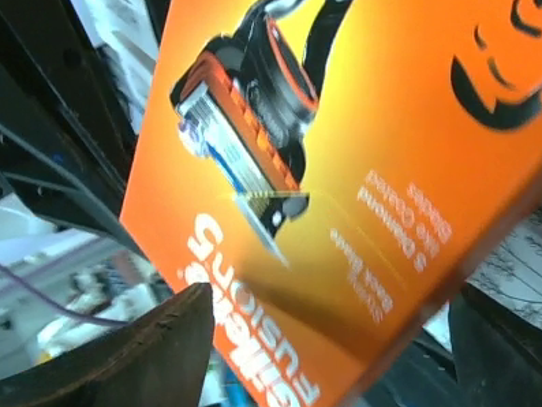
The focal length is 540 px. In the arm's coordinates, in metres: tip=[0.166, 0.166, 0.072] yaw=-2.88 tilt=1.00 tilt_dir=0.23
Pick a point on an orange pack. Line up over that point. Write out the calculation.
Orange pack: at (388, 63)
Where the gripper would land: (331, 292)
Offset right in the picture ≈ -0.002 m
Offset up in the picture ≈ 0.065 m
Picture right, in the arm's axes = (cos(yaw), sin(yaw)) = (cos(-2.88), sin(-2.88)) = (-0.966, -0.259)
Picture up, in the arm's axes = (-sin(yaw), cos(yaw)) = (0.259, -0.966)
Move = offset right × picture right + offset up × picture up = -0.002 × (-0.966, -0.259) + 0.065 × (0.259, -0.966) = (0.019, -0.062) m
Target = tip + move = (0.166, 0.166) + (0.019, -0.062) = (0.185, 0.104) m
Length of the move = √(0.019² + (-0.062)²) = 0.065 m
Lined up before moving (within 0.02 m)? 0.065 ≥ 0.02, so no
